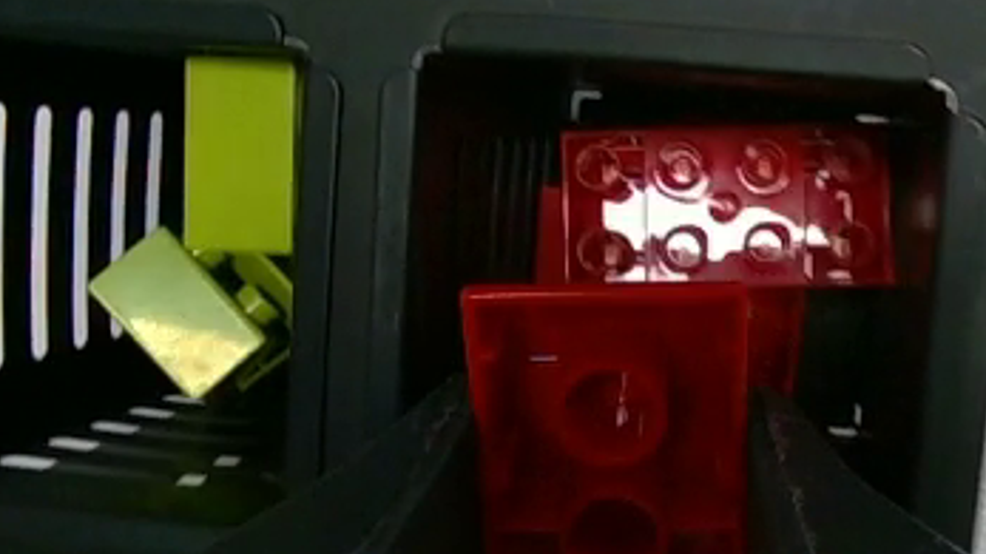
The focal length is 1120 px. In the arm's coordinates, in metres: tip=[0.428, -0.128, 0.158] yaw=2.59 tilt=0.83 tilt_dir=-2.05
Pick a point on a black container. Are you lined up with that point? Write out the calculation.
Black container: pixel (447, 58)
Spot straight below the gripper: (617, 409)
Gap right in the picture ≈ -0.027 m
Gap up in the picture ≈ 0.049 m
Picture right, in the arm's axes = (cos(yaw), sin(yaw)) = (cos(2.59), sin(2.59)) = (-0.852, 0.524)
Picture up, in the arm's axes = (-sin(yaw), cos(yaw)) = (-0.524, -0.852)
Move = gap right × picture right + gap up × picture up = -0.027 × (-0.852, 0.524) + 0.049 × (-0.524, -0.852) = (-0.003, -0.056) m
Target = tip + move = (0.428, -0.128) + (-0.003, -0.056) = (0.425, -0.184) m
Distance to move = √((-0.003)² + (-0.056)²) = 0.056 m
Lined up (within 0.02 m)? 0.056 ≥ 0.02, so no
